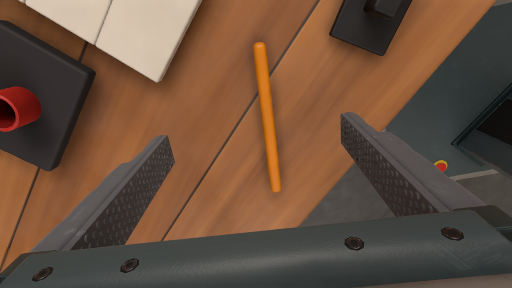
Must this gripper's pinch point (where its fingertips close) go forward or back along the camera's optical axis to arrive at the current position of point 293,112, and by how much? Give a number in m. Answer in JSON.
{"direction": "forward", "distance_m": 0.021}

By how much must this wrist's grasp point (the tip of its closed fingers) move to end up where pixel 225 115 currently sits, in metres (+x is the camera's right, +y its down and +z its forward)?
(-0.025, -0.020, 0.022)

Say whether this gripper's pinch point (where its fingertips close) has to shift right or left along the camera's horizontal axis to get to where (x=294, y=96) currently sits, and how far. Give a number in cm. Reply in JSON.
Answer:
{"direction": "right", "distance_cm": 3.2}

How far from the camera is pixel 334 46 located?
8.22 inches

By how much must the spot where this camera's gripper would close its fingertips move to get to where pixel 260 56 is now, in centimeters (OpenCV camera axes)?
(0.4, -6.1, -0.6)

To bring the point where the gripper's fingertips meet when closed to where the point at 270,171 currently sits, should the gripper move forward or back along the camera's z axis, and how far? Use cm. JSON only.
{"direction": "forward", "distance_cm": 3.2}

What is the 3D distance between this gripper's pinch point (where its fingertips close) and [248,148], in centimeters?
3.5

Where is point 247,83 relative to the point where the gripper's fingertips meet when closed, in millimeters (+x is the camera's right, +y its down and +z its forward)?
(-6, -45, 11)

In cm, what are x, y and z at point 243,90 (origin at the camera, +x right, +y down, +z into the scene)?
(-1.0, -4.3, 22.2)

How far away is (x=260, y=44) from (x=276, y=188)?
0.402 feet

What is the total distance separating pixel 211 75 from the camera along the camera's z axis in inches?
8.55

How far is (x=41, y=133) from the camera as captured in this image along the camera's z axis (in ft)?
0.725

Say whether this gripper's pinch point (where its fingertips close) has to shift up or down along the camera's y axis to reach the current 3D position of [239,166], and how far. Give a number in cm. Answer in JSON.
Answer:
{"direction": "down", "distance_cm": 2.4}

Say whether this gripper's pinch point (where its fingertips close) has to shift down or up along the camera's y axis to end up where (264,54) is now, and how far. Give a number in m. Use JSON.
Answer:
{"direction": "up", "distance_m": 0.062}

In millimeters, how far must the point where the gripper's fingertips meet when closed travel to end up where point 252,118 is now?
29

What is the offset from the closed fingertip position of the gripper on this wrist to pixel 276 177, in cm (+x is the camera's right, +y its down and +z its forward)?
(1.9, 3.3, 3.4)

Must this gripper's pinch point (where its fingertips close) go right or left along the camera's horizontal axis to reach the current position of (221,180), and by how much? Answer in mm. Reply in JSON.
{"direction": "left", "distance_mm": 31}

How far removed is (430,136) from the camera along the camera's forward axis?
2.768 ft
